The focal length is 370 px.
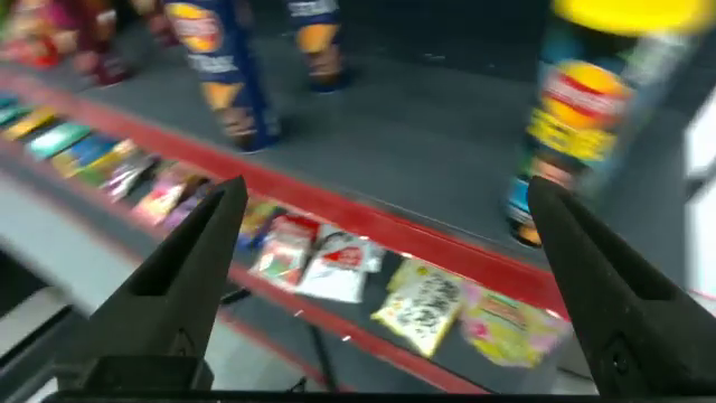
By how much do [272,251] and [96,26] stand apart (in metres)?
0.532

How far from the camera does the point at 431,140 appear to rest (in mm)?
448

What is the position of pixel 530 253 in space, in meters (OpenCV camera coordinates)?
(0.153, 0.046, 0.317)

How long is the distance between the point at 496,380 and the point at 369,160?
48.9cm

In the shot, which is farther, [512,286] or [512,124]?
[512,124]

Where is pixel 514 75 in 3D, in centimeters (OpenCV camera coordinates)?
(22.8, -18.0, 52.2)

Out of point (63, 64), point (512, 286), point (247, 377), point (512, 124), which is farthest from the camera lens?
point (247, 377)

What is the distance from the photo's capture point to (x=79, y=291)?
149.4 cm

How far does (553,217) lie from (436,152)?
1.079 ft

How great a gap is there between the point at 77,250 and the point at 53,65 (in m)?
1.192

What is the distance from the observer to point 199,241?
0.092 metres

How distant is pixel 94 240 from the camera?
1640mm

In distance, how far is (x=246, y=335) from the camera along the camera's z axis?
122.7cm

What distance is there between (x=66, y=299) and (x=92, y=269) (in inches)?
5.67

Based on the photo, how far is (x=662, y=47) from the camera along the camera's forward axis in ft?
0.572

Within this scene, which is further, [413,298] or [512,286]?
[413,298]

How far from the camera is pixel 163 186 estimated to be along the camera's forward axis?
104.1 cm

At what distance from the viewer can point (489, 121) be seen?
46.1 centimetres

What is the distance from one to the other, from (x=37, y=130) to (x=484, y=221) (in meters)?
1.622

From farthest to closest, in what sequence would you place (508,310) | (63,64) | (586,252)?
(63,64) > (508,310) > (586,252)

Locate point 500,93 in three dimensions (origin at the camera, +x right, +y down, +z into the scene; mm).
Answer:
(200, -148, 501)

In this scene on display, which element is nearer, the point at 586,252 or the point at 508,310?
the point at 586,252

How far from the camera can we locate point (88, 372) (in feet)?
0.198
